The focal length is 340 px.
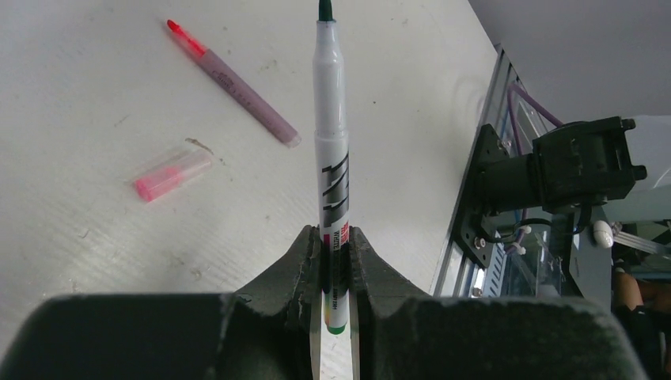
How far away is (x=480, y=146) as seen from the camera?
442mm

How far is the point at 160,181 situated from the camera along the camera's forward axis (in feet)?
0.580

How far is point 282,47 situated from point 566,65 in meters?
0.526

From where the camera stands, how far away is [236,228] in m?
0.206

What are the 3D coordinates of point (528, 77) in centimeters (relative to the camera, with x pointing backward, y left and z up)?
(-60.0, -33.2, 20.4)

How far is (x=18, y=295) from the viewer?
5.45 inches

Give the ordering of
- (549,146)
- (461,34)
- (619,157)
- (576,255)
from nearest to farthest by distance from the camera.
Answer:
(619,157), (549,146), (461,34), (576,255)

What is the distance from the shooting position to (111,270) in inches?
6.33

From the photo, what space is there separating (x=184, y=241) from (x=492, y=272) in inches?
14.20

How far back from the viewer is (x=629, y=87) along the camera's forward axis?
0.548 m

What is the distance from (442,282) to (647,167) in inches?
8.15

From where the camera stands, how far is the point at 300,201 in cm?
24.2

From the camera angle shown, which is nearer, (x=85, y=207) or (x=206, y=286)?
(x=85, y=207)

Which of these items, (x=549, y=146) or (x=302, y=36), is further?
(x=549, y=146)

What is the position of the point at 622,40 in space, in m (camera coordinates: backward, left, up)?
(-0.507, -0.422, 0.228)

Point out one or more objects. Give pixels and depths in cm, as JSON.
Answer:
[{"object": "table", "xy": [103, 261], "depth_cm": 15.9}, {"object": "metal rail", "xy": [449, 271], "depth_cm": 35.2}, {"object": "white pen", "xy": [331, 119], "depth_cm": 9.6}, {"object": "pink pen cap", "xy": [170, 176], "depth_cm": 18.2}]

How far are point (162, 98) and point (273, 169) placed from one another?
0.077 m

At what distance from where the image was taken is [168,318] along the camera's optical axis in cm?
3.3
